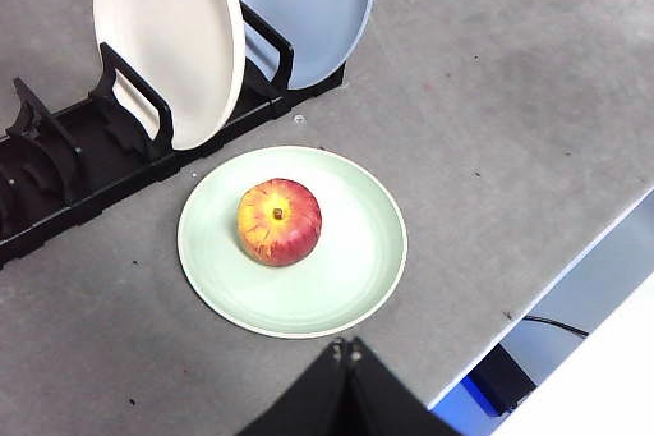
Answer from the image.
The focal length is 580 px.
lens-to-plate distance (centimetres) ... 52.1
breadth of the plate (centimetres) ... 20.0
